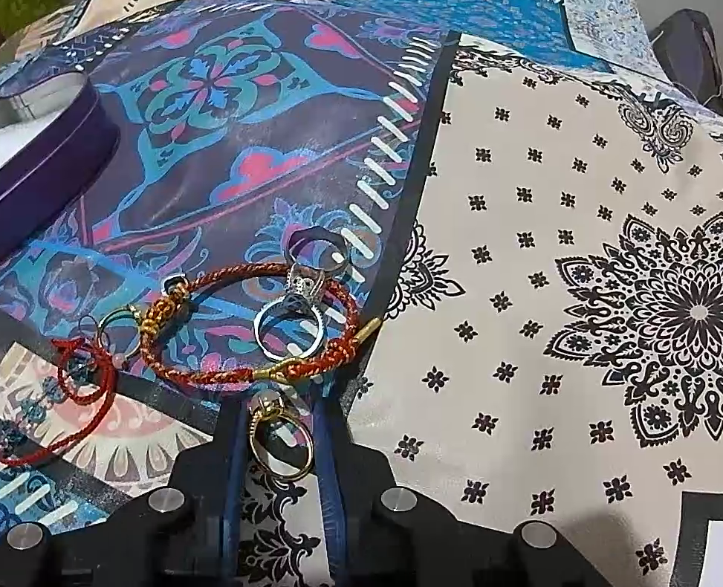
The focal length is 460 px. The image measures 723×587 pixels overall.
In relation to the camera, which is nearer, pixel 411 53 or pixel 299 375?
pixel 299 375

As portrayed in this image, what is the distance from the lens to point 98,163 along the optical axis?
0.172m

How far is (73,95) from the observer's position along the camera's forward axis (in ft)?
0.551

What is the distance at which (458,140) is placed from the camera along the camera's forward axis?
0.175 meters

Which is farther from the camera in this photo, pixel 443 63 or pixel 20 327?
pixel 443 63

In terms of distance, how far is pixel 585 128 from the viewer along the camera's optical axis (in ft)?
0.582

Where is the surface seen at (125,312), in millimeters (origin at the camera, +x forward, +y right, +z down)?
(139, -78, 6)

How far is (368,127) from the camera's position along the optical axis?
175 mm

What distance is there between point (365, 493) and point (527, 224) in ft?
0.388

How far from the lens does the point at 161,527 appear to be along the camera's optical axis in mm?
65

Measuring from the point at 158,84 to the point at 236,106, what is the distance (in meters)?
0.058

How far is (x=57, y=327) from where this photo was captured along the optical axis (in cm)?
13.2

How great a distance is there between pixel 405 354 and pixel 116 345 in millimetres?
92

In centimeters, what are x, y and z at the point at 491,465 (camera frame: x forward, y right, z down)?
(11.3, 3.6, 4.5)

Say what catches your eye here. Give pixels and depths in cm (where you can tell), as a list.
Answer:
- patchwork bed (660,224): 15.6 cm
- gold ring (281,440)

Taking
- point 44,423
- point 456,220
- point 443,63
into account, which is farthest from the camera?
point 443,63

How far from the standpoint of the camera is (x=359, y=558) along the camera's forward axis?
69mm

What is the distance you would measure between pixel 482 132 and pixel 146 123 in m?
0.151
